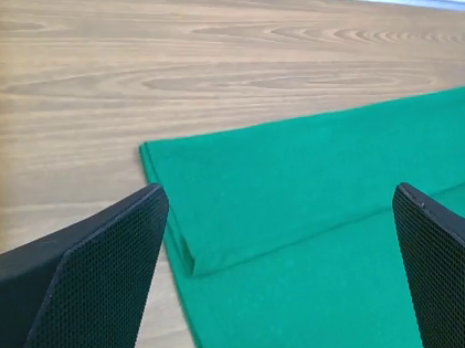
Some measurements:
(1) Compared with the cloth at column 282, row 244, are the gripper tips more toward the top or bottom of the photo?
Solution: Top
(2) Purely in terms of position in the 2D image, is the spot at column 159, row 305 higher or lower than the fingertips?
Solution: Lower
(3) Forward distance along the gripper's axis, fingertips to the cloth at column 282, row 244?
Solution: About 104 millimeters
